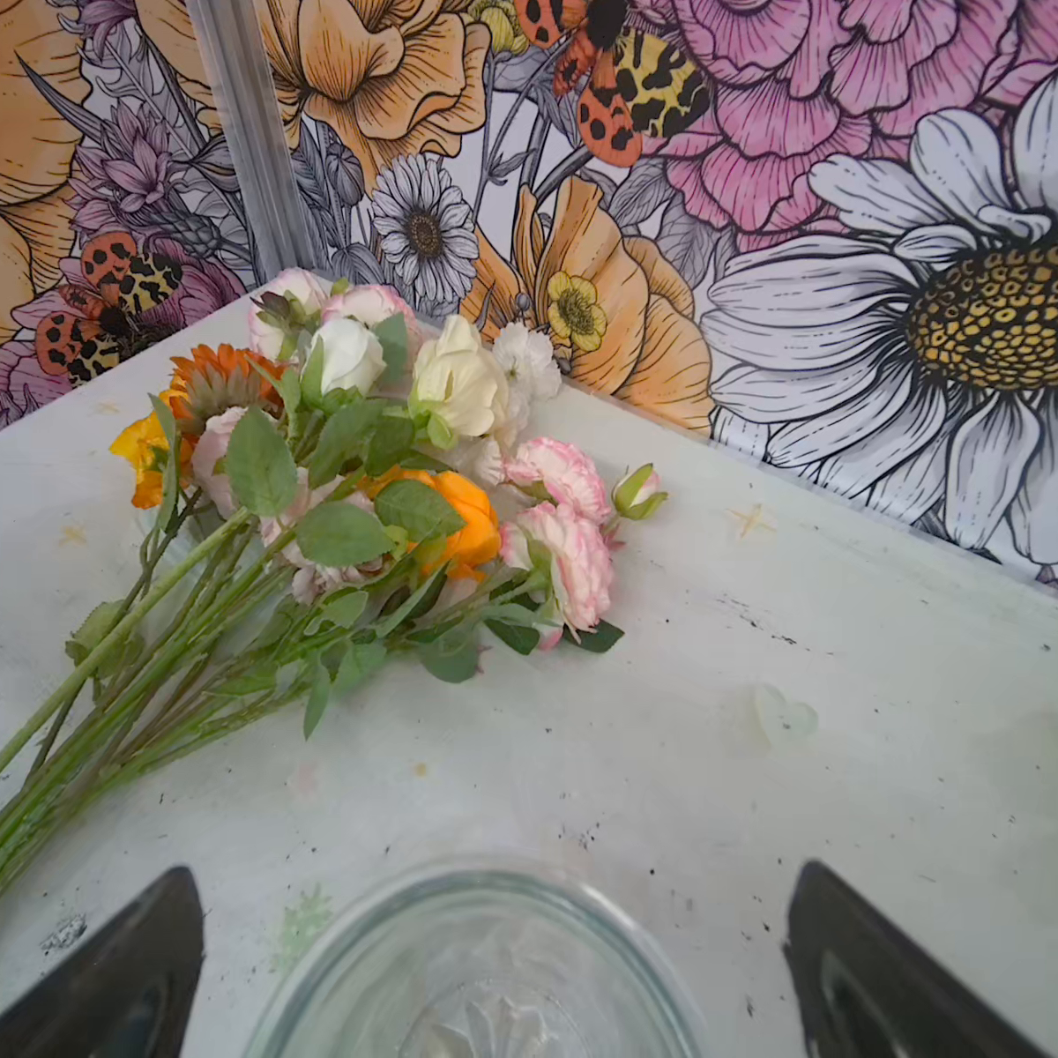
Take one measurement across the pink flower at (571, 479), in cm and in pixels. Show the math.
True span ~ 6.5 cm
Edge pixels: (517, 452), (610, 498)
Span in the image = sqrt((610 - 517)**2 + (498 - 452)**2) = 104 px
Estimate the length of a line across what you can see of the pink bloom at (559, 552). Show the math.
True span ~ 6.8 cm
Edge pixels: (521, 513), (610, 604)
Span in the image = sqrt((610 - 521)**2 + (604 - 513)**2) = 127 px
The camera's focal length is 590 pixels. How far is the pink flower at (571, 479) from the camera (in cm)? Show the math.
Depth = focal length * true span / span in the image = 590 * 6.5 / 104 = 36.9 cm
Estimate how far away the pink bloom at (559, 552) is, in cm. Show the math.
Depth = focal length * true span / span in the image = 590 * 6.8 / 127 = 31.6 cm
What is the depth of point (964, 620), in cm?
35.6
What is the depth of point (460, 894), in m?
0.273
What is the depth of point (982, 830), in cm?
28.5
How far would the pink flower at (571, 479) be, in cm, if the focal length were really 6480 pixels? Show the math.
Depth = focal length * true span / span in the image = 6480 * 6.5 / 104 = 405.0 cm
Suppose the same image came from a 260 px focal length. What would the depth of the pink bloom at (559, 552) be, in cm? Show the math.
Depth = focal length * true span / span in the image = 260 * 6.8 / 127 = 13.9 cm
